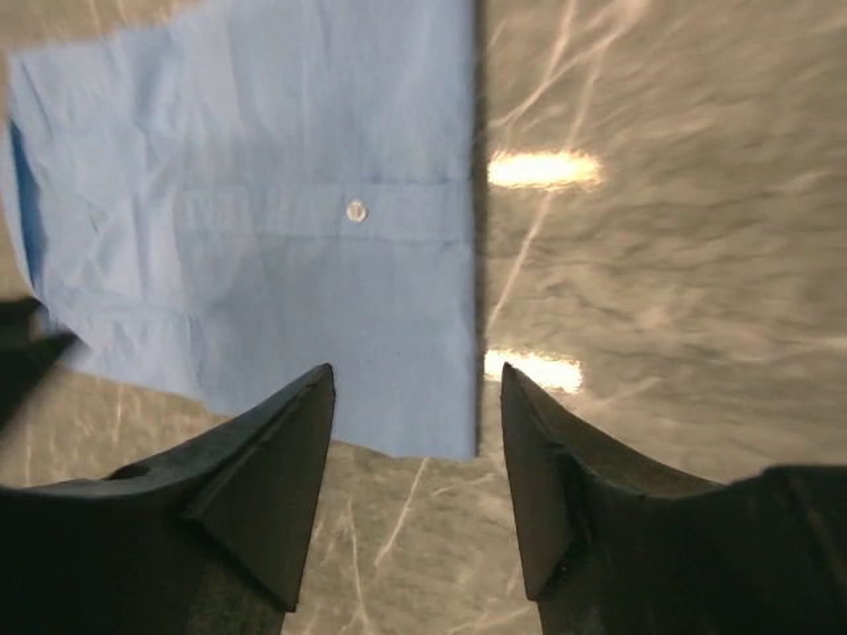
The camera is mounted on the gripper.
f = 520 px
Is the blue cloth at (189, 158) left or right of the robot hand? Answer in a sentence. The blue cloth at (189, 158) lies to the gripper's left.
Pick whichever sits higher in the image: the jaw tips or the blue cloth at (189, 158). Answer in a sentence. In the image, the blue cloth at (189, 158) appears higher than the jaw tips.
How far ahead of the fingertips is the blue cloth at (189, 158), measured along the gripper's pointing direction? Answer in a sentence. The approach depth from the fingertips to the blue cloth at (189, 158) is about 228 mm.
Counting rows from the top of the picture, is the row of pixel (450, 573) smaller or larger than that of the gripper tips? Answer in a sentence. The row number is larger for pixel (450, 573).
